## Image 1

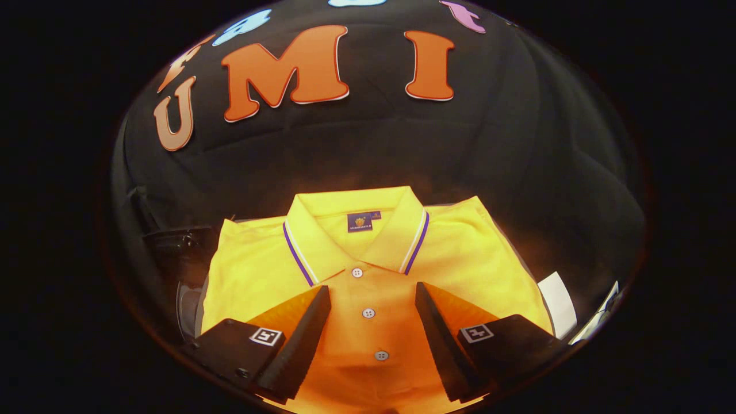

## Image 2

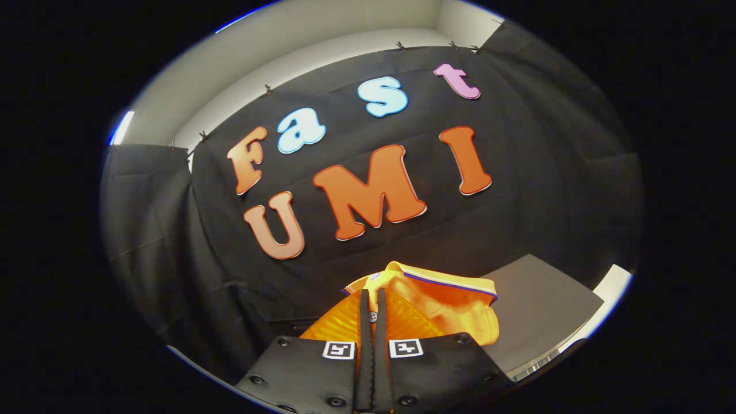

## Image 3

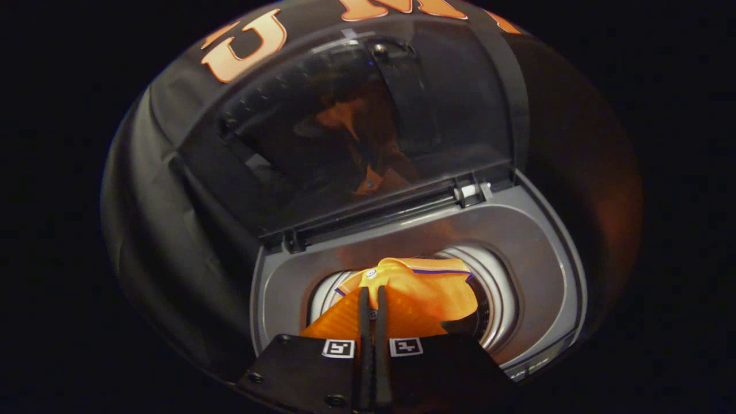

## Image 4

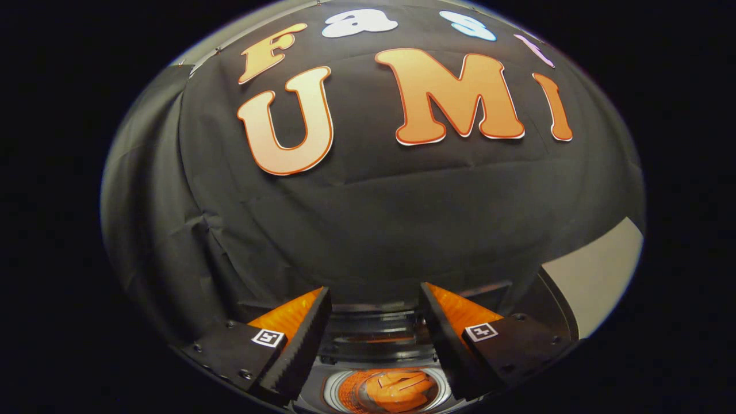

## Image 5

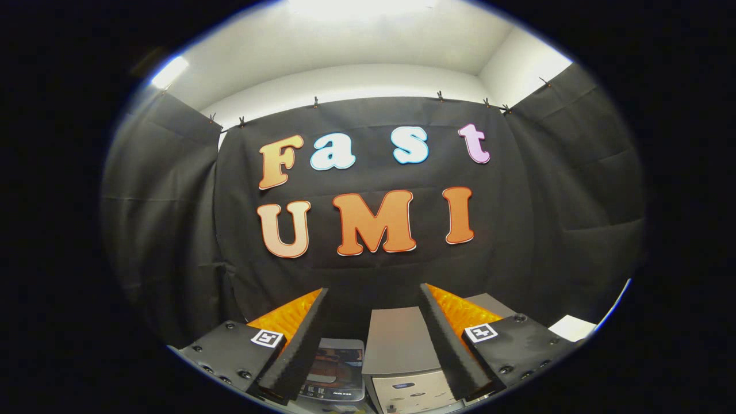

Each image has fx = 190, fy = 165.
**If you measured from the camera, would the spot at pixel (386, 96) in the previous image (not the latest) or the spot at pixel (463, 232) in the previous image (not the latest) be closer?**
The spot at pixel (386, 96) in the previous image (not the latest).

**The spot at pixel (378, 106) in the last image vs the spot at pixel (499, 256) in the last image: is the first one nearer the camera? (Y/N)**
N.

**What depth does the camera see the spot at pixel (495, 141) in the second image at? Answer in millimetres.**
Roughly 661 mm.

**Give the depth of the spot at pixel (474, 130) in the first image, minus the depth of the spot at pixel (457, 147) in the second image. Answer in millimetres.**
-124 mm.

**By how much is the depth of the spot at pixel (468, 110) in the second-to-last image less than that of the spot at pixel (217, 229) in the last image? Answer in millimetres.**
357 mm.

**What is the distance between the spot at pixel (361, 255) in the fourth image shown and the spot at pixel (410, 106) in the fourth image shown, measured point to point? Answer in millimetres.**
Roughly 435 mm.

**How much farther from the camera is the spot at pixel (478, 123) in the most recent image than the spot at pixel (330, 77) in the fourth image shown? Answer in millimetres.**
534 mm.

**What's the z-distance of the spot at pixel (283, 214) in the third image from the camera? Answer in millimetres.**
Roughly 280 mm.

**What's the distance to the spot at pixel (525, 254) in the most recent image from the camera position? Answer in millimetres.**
Roughly 698 mm.

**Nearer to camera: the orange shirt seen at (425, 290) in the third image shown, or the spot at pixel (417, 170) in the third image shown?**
The orange shirt seen at (425, 290) in the third image shown.

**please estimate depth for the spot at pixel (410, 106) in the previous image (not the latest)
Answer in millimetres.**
Roughly 327 mm.

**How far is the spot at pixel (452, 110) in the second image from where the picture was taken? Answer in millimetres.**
Roughly 661 mm.

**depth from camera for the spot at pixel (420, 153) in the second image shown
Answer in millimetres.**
Roughly 679 mm.

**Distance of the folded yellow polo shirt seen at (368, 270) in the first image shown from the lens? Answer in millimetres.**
Roughly 164 mm.

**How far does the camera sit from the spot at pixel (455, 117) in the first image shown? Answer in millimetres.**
Roughly 509 mm.

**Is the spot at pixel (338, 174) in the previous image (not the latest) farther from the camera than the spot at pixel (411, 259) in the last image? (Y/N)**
N.

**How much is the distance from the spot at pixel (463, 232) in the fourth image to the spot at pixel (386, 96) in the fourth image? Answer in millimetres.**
Roughly 418 mm.

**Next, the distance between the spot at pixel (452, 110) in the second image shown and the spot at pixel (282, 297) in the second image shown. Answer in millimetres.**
Roughly 1315 mm.

